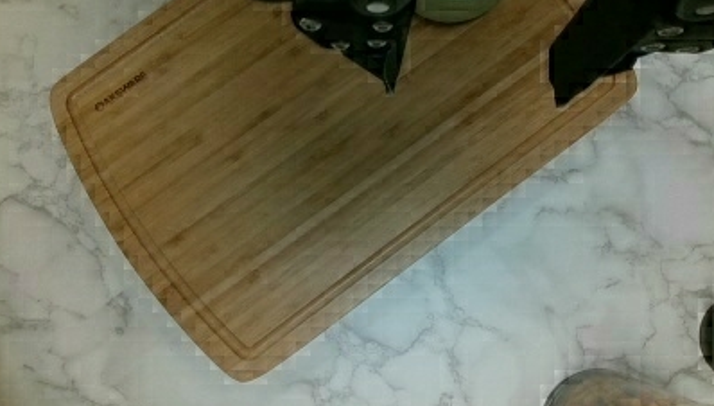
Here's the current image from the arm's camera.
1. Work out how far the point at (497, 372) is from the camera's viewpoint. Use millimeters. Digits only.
435
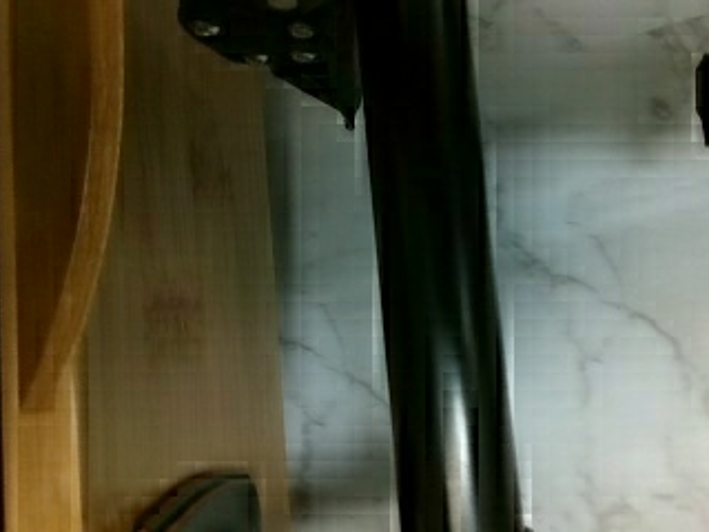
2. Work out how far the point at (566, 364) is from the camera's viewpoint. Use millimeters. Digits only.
199
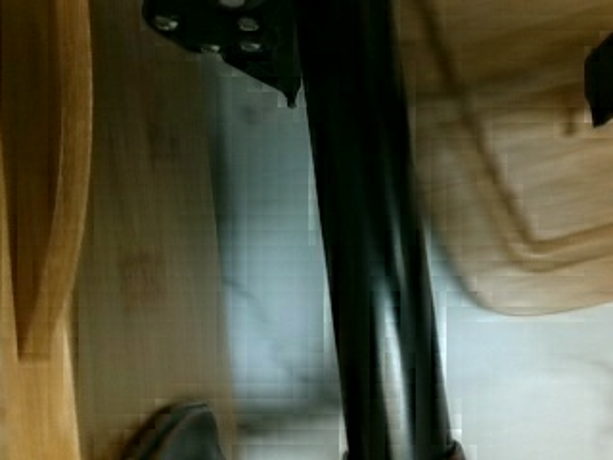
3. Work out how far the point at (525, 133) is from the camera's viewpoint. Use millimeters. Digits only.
187
